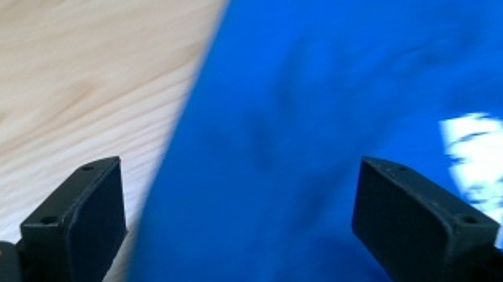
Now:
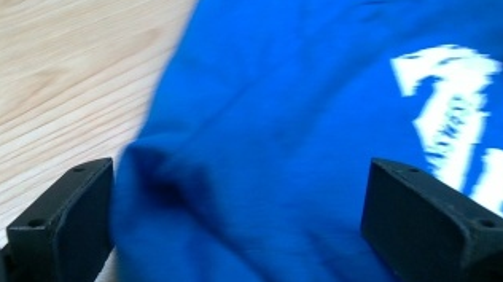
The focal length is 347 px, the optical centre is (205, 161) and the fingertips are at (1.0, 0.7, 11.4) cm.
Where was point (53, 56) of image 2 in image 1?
[89, 67]
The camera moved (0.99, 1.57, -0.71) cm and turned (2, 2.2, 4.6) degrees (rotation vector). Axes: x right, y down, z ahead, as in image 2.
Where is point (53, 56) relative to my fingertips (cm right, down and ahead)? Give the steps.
Same point in image 1: (89, 67)
Lens distortion: small
Without the rotation = (89, 67) rotated by (-2, -2.2, -4.6) degrees = (68, 89)
Parallax in y = 89 - 56 = 33 px
Pixels from centre = 89 - 161 = -72 px
Depth = (focal length * move down - pixels from centre * move ahead) / parallax = (347 * 1.57 - (-72) * (-0.71)) / 33 = (544.79 - 51.12) / 33 = 493.67 / 33 = 15.0 cm
Right of the camera = (x - centre x) * depth / focal length = (53 - 205) * 15.0 / 347 = -6.6 cm
Down from the camera = (y - centre y) * depth / focal length = (56 - 161) * 15.0 / 347 = -4.5 cm
Offset = (right, down, depth) - fingertips = (-6.6, -4.5, 15.0) - (1.0, 0.7, 11.4) = (-7.6, -5.2, 3.6) cm
Between the fingers? no
